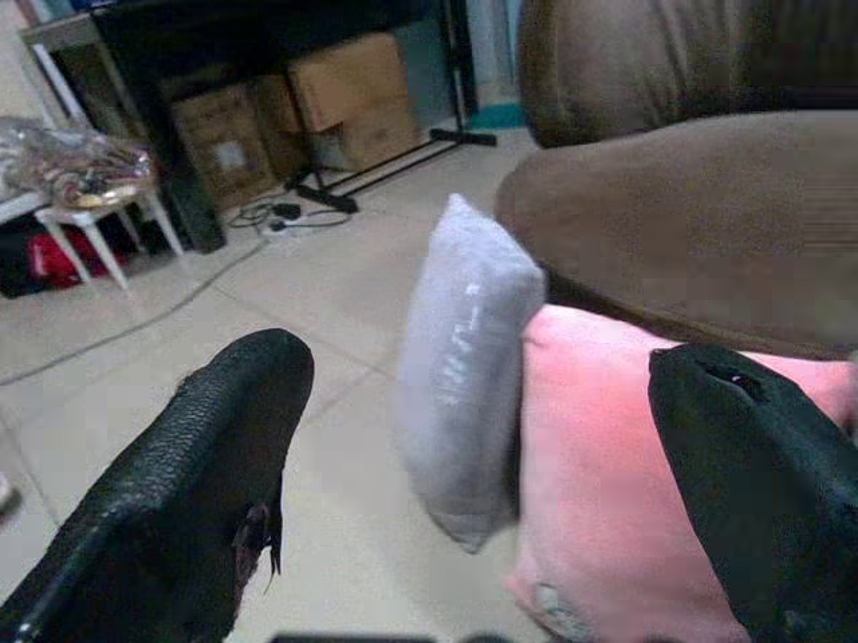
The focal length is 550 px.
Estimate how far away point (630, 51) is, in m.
0.772
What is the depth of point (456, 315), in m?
0.615
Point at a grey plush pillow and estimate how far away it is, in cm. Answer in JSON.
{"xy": [480, 288], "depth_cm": 58.4}
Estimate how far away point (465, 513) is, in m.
0.720
